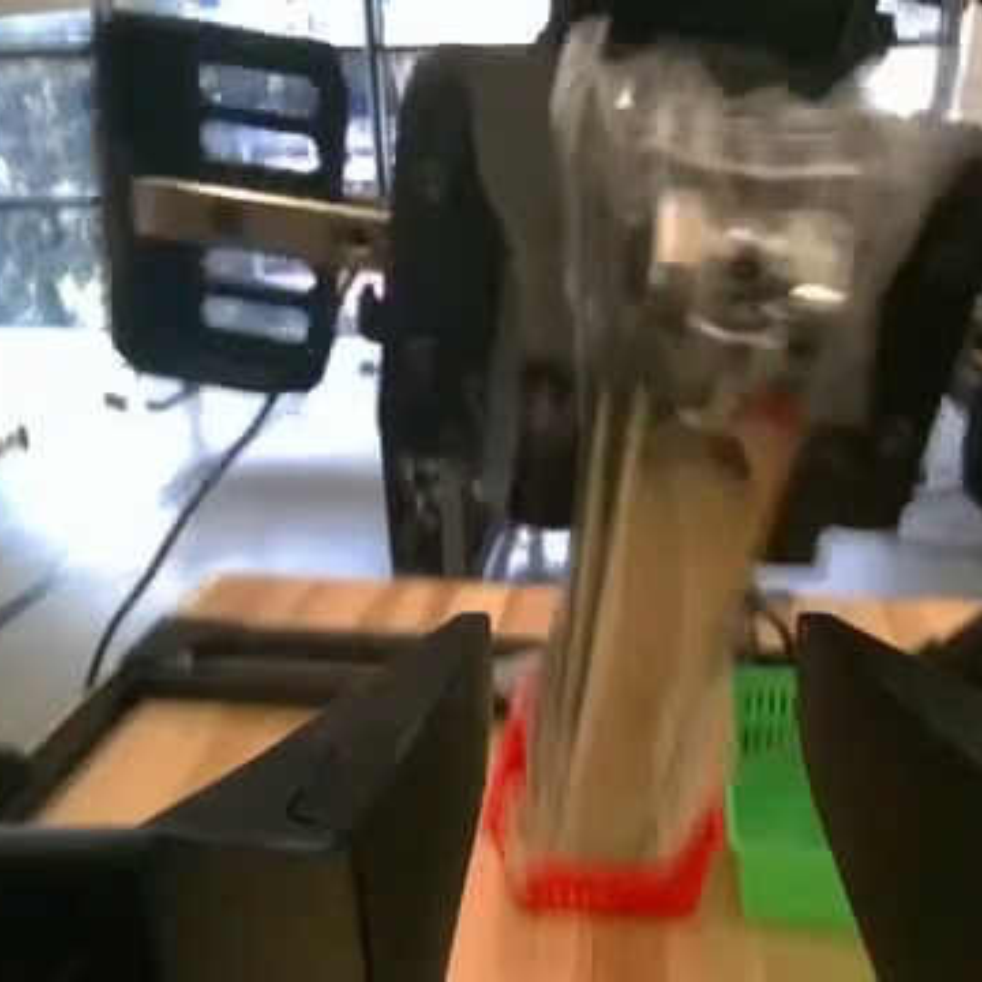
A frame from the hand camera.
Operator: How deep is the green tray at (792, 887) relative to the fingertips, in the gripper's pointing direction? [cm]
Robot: About 22.7 centimetres
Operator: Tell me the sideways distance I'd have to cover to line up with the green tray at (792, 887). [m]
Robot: 0.090 metres right
